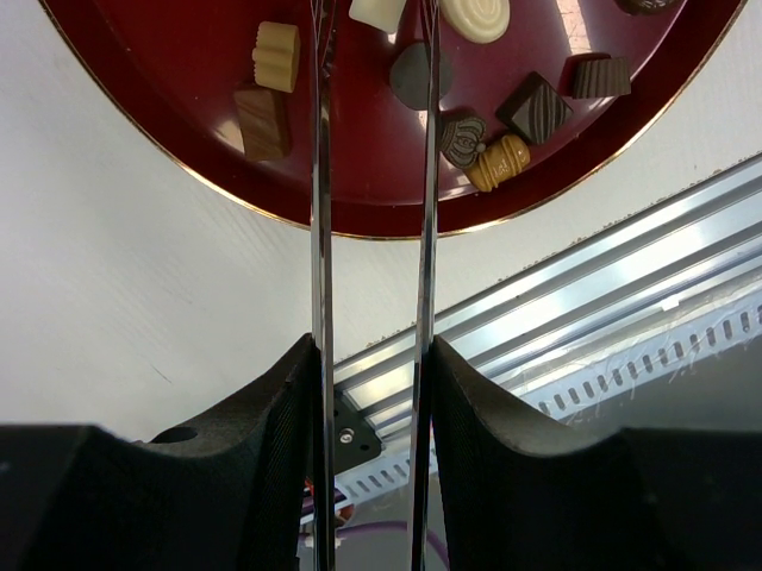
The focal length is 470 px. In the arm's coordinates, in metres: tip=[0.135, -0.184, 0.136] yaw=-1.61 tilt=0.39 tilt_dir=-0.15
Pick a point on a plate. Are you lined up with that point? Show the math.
Plate: pixel (170, 60)
Going straight down, the gripper lands at: (363, 229)
Gap right in the picture ≈ -0.088 m
Gap up in the picture ≈ 0.079 m
Picture right, in the arm's axes = (cos(yaw), sin(yaw)) = (cos(-1.61), sin(-1.61)) = (-0.039, -0.999)
Picture up, in the arm's axes = (-sin(yaw), cos(yaw)) = (0.999, -0.039)
Move = gap right · picture right + gap up · picture up = -0.088 · (-0.039, -0.999) + 0.079 · (0.999, -0.039) = (0.082, 0.085) m
New position = tip + move = (0.135, -0.184) + (0.082, 0.085) = (0.217, -0.099) m
Distance to move = √(0.082² + 0.085²) = 0.118 m
Lined up (within 0.02 m)? 0.118 ≥ 0.02, so no
